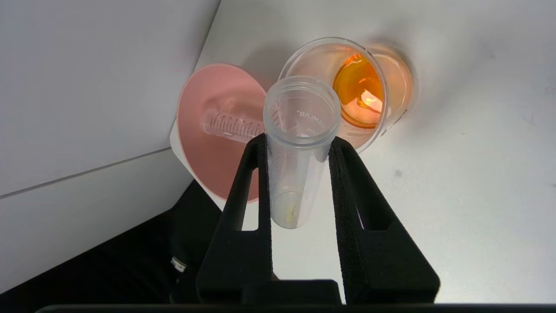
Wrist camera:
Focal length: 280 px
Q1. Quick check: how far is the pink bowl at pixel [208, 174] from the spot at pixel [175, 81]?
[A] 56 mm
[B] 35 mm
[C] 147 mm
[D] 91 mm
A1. [C]

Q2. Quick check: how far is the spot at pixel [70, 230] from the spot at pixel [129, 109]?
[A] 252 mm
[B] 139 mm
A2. [A]

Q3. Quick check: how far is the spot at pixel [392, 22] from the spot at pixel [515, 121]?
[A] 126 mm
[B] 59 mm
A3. [A]

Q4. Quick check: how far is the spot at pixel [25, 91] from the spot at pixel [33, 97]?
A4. 9 mm

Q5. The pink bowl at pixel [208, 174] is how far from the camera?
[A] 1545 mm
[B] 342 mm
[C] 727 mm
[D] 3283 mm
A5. [B]

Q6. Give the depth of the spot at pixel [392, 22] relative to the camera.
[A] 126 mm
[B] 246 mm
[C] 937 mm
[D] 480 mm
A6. [B]

